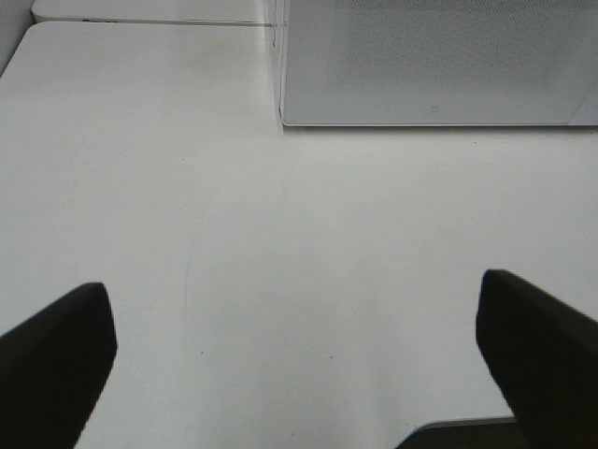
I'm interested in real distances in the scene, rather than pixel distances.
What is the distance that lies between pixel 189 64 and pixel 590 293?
54.5 cm

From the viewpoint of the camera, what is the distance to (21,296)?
1.302ft

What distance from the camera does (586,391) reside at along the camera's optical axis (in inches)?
3.22

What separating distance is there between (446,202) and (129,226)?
1.064 feet

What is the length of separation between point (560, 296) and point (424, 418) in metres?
0.178

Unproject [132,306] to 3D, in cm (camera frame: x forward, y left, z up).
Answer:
(39.5, 14.0, -8.7)

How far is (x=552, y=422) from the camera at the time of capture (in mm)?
93

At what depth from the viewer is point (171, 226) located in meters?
0.453

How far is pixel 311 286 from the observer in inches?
16.36

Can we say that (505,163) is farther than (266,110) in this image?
No

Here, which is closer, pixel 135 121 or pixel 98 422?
pixel 98 422

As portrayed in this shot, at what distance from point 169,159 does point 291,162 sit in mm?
136

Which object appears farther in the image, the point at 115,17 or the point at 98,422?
the point at 115,17

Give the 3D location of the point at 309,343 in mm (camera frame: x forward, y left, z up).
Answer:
(379, -10, -115)

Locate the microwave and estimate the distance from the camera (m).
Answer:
[439,61], 0.491 m

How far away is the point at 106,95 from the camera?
58.8 cm

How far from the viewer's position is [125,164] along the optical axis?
508 mm

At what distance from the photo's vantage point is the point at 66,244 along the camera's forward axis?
0.434m
